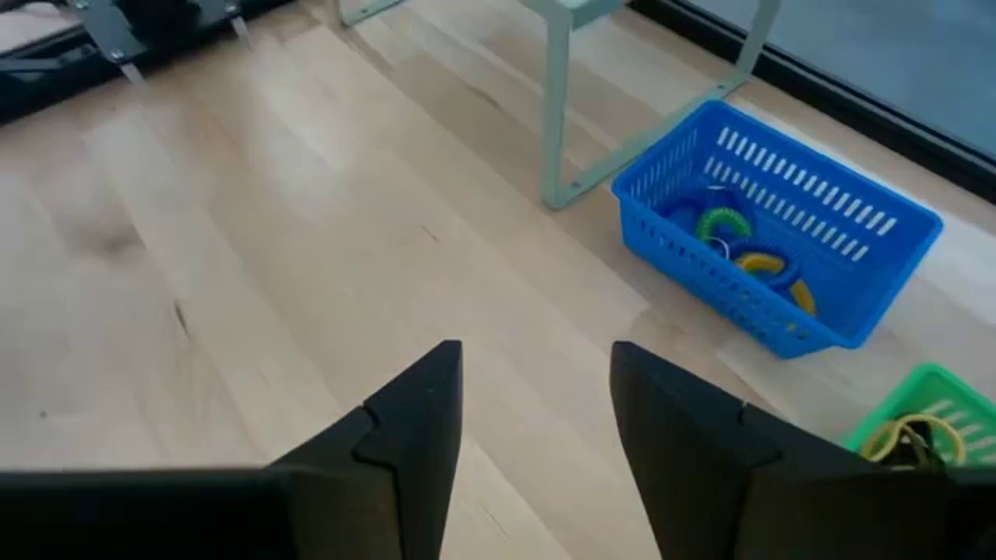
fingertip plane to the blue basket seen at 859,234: 8.2 in
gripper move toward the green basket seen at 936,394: right: 7.8 in, then down: 3.2 in, then forward: 4.3 in
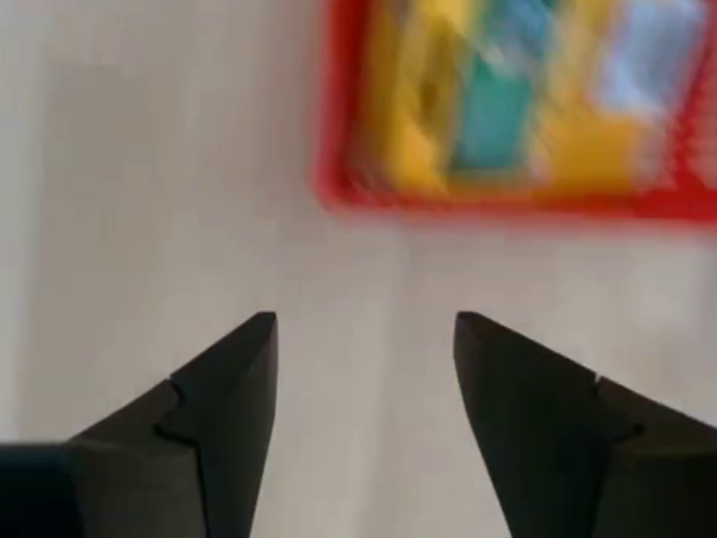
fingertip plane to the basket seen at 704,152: 3.9 in
